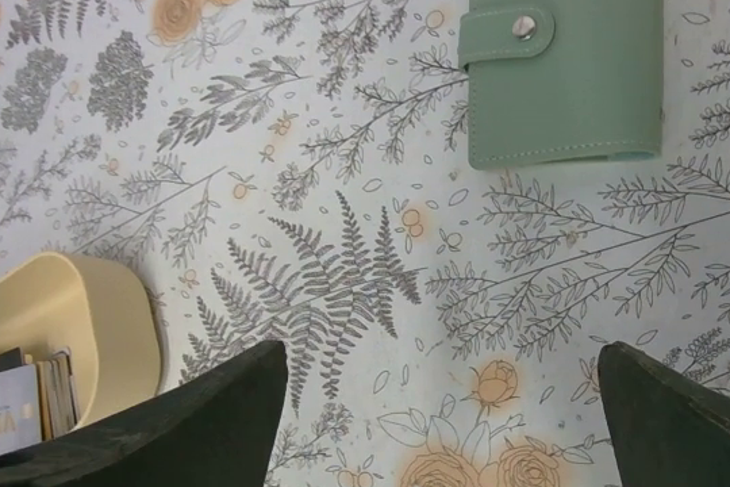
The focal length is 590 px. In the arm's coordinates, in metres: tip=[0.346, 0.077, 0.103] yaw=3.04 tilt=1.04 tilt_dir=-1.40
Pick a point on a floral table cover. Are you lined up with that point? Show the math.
Floral table cover: pixel (187, 115)
Spot straight below the gripper: (546, 352)
Offset right in the image ≈ -0.205 m
Offset up in the image ≈ 0.135 m
Image right, in the arm's axes = (cos(yaw), sin(yaw)) = (cos(3.04), sin(3.04)) = (-0.995, 0.101)
Image up, in the arm's axes = (-sin(yaw), cos(yaw)) = (-0.101, -0.995)
Move = offset right × image right + offset up × image up = -0.205 × (-0.995, 0.101) + 0.135 × (-0.101, -0.995) = (0.190, -0.155) m
Goal = tip + move = (0.346, 0.077) + (0.190, -0.155) = (0.536, -0.078) m
Distance to move = √(0.190² + (-0.155)²) = 0.245 m
Lined up (within 0.02 m)? 0.245 ≥ 0.02, so no
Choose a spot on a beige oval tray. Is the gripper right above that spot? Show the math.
Beige oval tray: pixel (95, 291)
Spot straight below the gripper: (546, 352)
Offset right in the image ≈ -0.227 m
Offset up in the image ≈ 0.032 m
Image right, in the arm's axes = (cos(yaw), sin(yaw)) = (cos(3.04), sin(3.04)) = (-0.995, 0.101)
Image up, in the arm's axes = (-sin(yaw), cos(yaw)) = (-0.101, -0.995)
Move = offset right × image right + offset up × image up = -0.227 × (-0.995, 0.101) + 0.032 × (-0.101, -0.995) = (0.223, -0.055) m
Goal = tip + move = (0.346, 0.077) + (0.223, -0.055) = (0.569, 0.022) m
Distance to move = √(0.223² + (-0.055)²) = 0.230 m
Lined up (within 0.02 m)? 0.230 ≥ 0.02, so no
